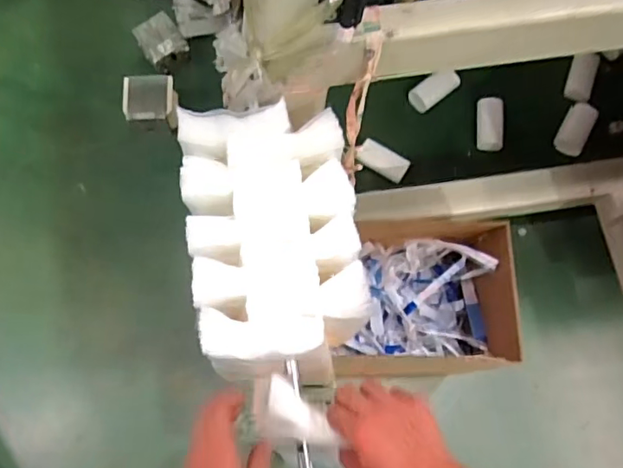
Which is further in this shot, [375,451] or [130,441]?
[130,441]

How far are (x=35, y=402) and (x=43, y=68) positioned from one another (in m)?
0.853

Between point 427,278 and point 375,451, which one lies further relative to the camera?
point 427,278

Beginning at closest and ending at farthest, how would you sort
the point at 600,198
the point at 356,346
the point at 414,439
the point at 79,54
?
the point at 414,439, the point at 356,346, the point at 600,198, the point at 79,54

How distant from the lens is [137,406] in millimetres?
1303

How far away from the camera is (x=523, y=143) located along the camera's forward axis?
5.014 ft

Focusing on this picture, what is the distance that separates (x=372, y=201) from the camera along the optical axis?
127.3 centimetres

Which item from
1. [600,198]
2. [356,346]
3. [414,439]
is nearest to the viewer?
[414,439]

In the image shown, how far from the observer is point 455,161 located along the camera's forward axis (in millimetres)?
1575

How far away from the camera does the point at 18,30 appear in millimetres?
1453

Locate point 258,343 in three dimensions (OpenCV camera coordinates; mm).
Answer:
(-53, 109, 544)

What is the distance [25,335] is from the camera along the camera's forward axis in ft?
4.168

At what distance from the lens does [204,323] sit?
553 millimetres

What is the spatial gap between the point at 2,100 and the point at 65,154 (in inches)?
8.45

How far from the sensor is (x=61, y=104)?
1.413m

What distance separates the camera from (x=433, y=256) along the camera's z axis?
118.1 centimetres

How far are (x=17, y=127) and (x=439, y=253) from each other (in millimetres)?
1098

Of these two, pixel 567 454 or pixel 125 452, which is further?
pixel 567 454

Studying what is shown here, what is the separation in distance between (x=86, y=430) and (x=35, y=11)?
1116mm

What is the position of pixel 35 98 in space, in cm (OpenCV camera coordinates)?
(-72.7, -35.6, 139.7)

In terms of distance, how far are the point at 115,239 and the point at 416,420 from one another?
3.579 feet

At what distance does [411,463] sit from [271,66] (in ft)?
1.294

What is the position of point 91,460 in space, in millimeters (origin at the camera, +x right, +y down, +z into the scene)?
(-507, 521, 1229)
